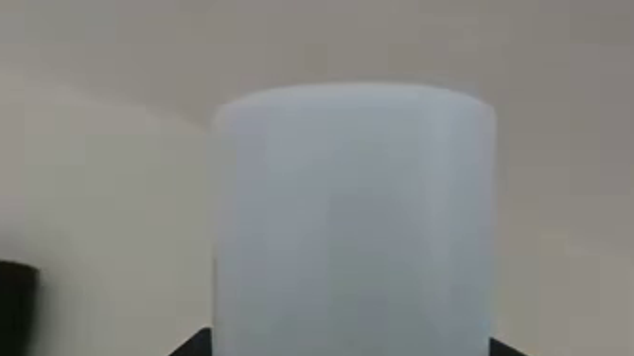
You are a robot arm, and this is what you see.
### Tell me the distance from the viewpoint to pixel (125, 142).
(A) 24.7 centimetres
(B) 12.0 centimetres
(A)

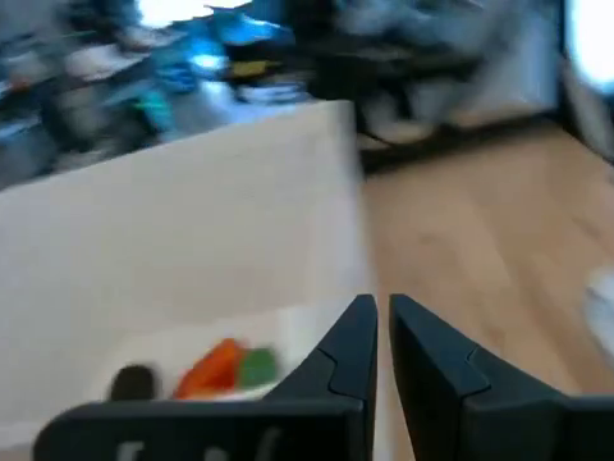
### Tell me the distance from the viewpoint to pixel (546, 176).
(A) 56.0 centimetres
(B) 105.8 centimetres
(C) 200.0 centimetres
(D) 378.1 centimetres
(A)

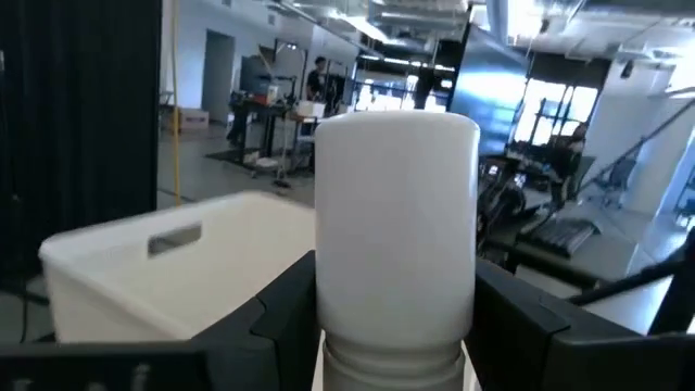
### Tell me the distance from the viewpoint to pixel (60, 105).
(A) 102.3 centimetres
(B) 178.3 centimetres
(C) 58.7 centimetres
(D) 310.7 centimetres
(B)

